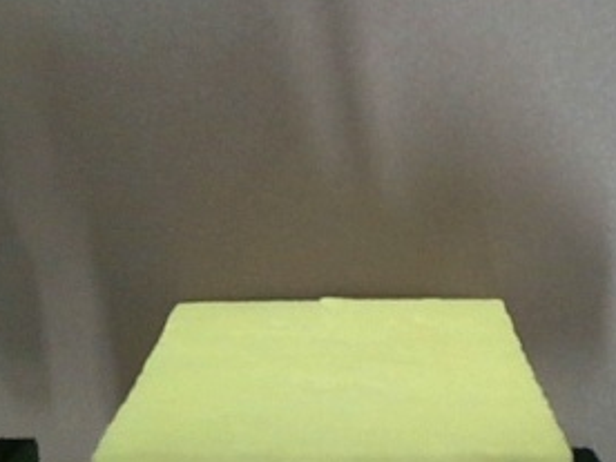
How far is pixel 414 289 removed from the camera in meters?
0.169

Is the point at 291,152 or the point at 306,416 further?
the point at 291,152

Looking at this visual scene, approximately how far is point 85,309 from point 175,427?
6.4 cm

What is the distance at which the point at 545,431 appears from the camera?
121 millimetres

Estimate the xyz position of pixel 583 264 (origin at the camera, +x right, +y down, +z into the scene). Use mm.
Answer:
(52, 6, 162)

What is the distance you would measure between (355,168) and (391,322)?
0.097 ft

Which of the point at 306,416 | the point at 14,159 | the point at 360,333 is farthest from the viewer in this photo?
the point at 14,159

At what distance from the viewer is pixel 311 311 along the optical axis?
0.167 m

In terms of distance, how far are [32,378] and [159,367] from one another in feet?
0.179

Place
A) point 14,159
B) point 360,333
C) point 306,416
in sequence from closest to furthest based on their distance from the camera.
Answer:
point 306,416
point 360,333
point 14,159

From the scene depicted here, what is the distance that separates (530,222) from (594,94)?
2.6 cm

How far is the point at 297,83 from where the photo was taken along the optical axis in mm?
162

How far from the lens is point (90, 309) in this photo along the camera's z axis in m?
0.182

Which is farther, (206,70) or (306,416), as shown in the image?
(206,70)

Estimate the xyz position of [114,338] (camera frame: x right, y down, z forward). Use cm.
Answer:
(-4.0, 2.2, 18.3)

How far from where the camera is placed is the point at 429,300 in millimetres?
169

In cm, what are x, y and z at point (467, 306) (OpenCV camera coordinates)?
(3.0, 1.4, 16.4)

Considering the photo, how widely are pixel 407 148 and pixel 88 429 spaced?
0.091 meters

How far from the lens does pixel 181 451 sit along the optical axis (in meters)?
0.119

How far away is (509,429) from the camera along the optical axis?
12.1 centimetres

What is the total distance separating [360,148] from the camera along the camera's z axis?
0.537 feet

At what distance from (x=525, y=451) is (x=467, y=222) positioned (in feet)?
0.187

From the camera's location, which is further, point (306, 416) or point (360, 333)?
point (360, 333)
